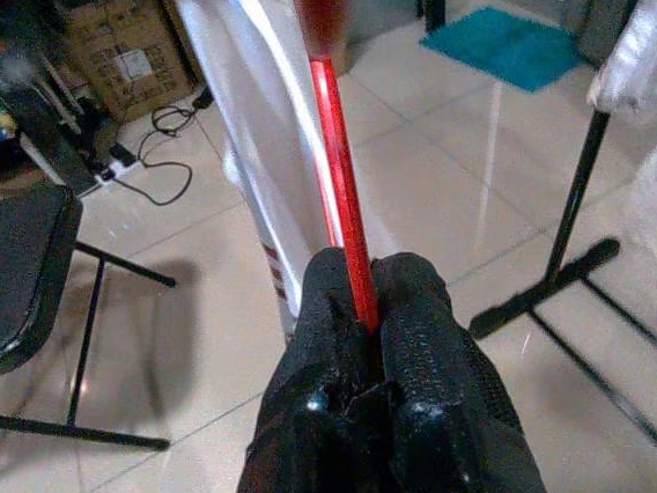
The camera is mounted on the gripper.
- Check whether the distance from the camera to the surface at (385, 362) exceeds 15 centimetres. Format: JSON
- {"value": false}
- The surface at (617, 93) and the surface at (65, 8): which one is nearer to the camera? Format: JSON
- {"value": "surface at (65, 8)"}
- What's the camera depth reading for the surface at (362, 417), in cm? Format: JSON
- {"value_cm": 6}
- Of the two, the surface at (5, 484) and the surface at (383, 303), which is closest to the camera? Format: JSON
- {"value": "surface at (383, 303)"}
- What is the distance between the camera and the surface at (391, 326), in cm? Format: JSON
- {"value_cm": 7}
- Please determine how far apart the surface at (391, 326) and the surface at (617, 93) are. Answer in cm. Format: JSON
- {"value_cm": 56}
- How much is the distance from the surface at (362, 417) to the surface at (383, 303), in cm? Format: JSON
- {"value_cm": 2}
